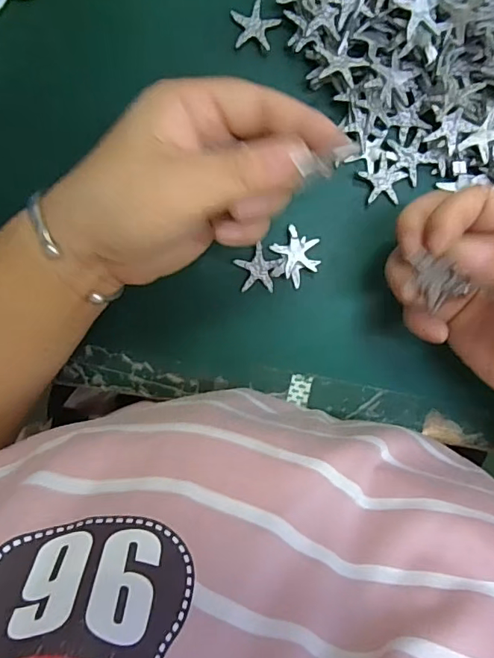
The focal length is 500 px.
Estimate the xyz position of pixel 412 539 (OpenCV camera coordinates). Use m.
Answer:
(0.066, 0.084, 0.197)

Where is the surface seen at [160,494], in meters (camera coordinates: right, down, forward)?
(-0.027, 0.052, 0.156)

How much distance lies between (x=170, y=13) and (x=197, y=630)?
0.295 meters

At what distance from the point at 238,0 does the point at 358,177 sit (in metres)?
0.119

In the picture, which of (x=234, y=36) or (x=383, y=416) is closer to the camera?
(x=234, y=36)

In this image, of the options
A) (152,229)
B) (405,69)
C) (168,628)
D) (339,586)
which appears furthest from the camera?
(405,69)

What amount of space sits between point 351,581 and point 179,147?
0.176 metres

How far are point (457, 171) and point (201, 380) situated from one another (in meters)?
0.195

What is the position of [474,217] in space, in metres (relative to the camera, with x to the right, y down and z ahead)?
(0.105, -0.052, 0.230)

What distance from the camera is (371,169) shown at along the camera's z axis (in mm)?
292

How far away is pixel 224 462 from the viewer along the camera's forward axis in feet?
0.586

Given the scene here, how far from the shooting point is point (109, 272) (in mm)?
222

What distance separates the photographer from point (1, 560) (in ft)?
0.444

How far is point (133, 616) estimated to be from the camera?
124 millimetres

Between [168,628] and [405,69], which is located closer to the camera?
[168,628]

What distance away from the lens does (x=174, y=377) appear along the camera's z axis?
0.299m

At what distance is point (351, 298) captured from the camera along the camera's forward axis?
301 mm

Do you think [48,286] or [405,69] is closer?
[48,286]

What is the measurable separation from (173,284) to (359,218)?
0.117m

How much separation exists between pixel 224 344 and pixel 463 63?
0.686ft

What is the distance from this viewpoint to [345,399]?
307mm

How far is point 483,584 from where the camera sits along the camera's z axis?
186 millimetres

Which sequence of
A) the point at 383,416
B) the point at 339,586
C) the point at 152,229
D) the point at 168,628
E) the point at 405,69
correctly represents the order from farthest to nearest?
the point at 383,416
the point at 405,69
the point at 152,229
the point at 339,586
the point at 168,628
